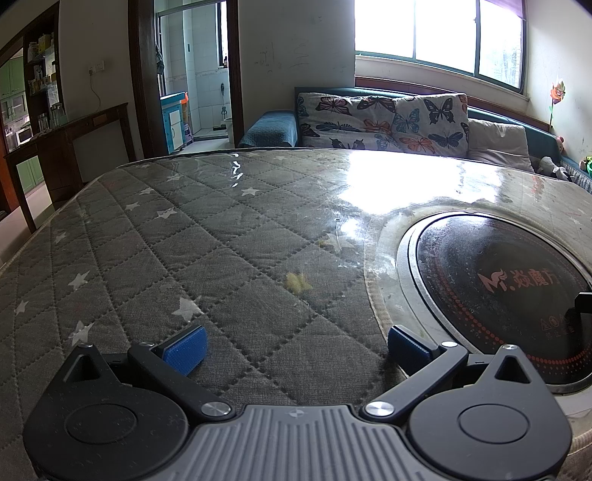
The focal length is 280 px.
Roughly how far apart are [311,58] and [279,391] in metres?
1.977

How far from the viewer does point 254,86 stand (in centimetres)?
172.4

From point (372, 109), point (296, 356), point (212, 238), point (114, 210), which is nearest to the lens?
point (296, 356)

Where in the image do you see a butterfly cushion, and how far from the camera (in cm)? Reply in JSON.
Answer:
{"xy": [384, 121], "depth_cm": 155.5}

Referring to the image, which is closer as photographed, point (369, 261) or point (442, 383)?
point (442, 383)

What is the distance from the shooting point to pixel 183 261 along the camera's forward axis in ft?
0.707

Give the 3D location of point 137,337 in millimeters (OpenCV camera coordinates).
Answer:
(-101, 59, 150)

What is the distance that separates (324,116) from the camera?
1.563 meters

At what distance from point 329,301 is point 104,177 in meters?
0.475

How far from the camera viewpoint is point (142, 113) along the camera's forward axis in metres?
1.805

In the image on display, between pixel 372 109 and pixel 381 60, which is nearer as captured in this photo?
pixel 372 109

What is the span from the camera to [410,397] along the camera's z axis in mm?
62

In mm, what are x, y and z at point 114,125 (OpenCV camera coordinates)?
(-1441, -950, 1778)

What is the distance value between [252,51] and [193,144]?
192.8 cm

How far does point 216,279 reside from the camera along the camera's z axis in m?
0.196

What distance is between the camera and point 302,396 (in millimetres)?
123

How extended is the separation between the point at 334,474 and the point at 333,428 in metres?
0.014

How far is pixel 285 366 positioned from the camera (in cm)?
13.8

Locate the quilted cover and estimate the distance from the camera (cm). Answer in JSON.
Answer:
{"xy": [176, 251], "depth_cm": 22.6}
